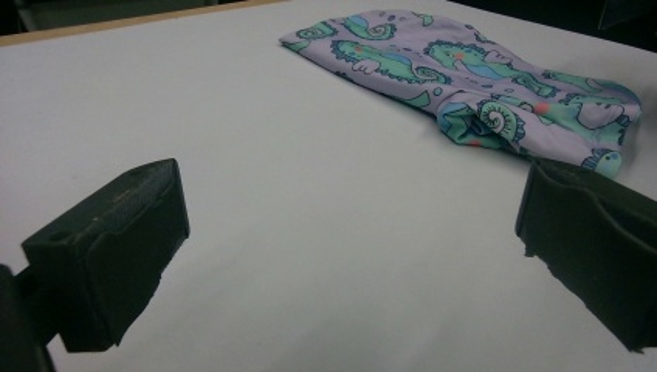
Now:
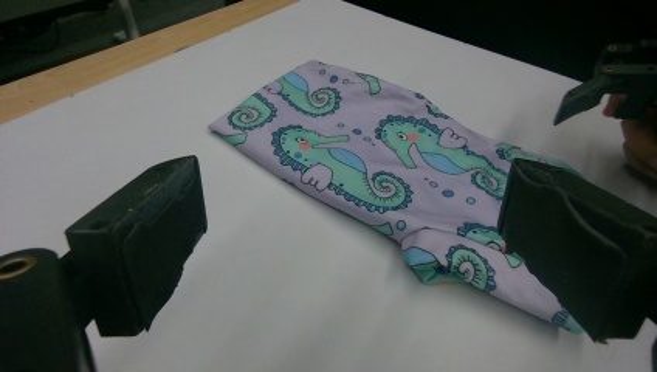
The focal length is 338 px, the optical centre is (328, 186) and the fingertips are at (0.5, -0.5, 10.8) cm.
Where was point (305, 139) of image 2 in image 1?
[360, 47]
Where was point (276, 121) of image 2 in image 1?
[336, 37]
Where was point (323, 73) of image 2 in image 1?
[382, 15]
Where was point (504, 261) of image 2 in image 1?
[536, 118]
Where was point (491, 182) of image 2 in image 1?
[533, 87]
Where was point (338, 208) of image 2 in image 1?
[383, 92]
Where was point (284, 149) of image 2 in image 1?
[340, 49]
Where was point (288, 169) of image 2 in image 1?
[342, 62]
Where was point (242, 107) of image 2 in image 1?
[309, 28]
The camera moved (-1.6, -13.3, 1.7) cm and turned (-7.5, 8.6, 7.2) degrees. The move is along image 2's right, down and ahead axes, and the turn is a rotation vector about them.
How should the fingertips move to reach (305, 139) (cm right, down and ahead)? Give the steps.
In image 1: (360, 47)
Lens distortion: small
Without the rotation = (360, 47) rotated by (7.5, -8.6, -7.2) degrees = (288, -8)
Shift in y = -8 - 139 = -147 px
Pixels from centre = -8 - 186 = -194 px
Depth = (focal length · move down - pixels from centre · move ahead) / shift = (338 · (-13.3) - (-194) · 1.7) / (-147) = (-4495.4 - (-329.8)) / (-147) = -4165.6 / (-147) = 28.3 cm
Right of the camera = (x - centre x) · depth / focal length = (305 - 328) · 28.3 / 338 = -1.9 cm
Down from the camera = (y - centre y) · depth / focal length = (139 - 186) · 28.3 / 338 = -3.9 cm
Offset = (right, down, depth) - fingertips = (-1.9, -3.9, 28.3) - (0.5, -0.5, 10.8) = (-2.4, -3.4, 17.5) cm
Between the fingers? no
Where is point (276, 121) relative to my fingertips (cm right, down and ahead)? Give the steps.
In image 1: (336, 37)
Lens distortion: small
Without the rotation = (336, 37) rotated by (7.5, -8.6, -7.2) degrees = (260, -18)
Shift in y = -18 - 121 = -139 px
Pixels from centre = -18 - 186 = -204 px
Depth = (focal length · move down - pixels from centre · move ahead) / shift = (338 · (-13.3) - (-204) · 1.7) / (-139) = (-4495.4 - (-346.8)) / (-139) = -4148.6 / (-139) = 29.8 cm
Right of the camera = (x - centre x) · depth / focal length = (276 - 328) · 29.8 / 338 = -4.6 cm
Down from the camera = (y - centre y) · depth / focal length = (121 - 186) · 29.8 / 338 = -5.7 cm
Offset = (right, down, depth) - fingertips = (-4.6, -5.7, 29.8) - (0.5, -0.5, 10.8) = (-5.1, -5.2, 19.0) cm
Between the fingers? no
